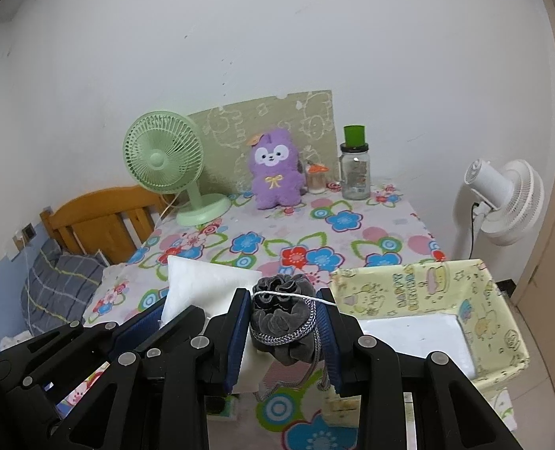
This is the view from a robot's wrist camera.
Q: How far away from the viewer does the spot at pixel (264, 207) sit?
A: 0.642 meters
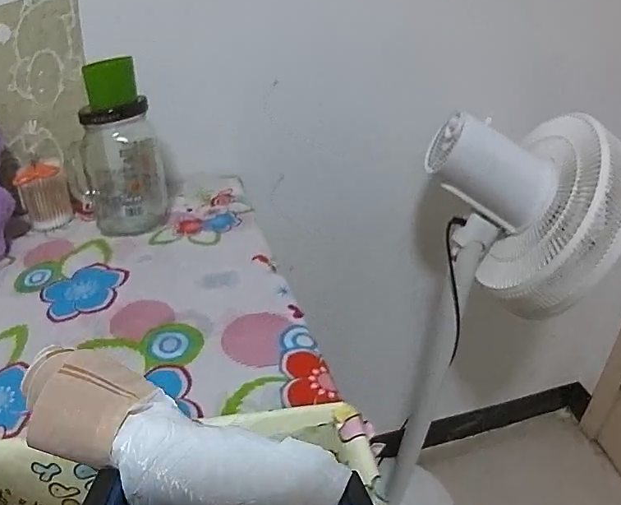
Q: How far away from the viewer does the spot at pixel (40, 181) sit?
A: 0.493 meters
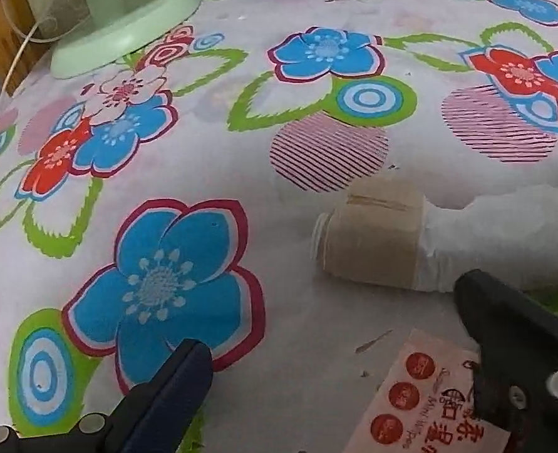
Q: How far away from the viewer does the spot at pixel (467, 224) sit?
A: 0.110 meters
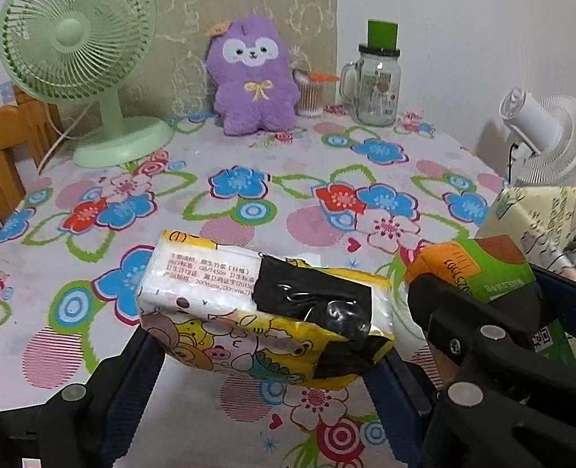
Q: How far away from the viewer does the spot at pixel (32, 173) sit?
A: 0.575 meters
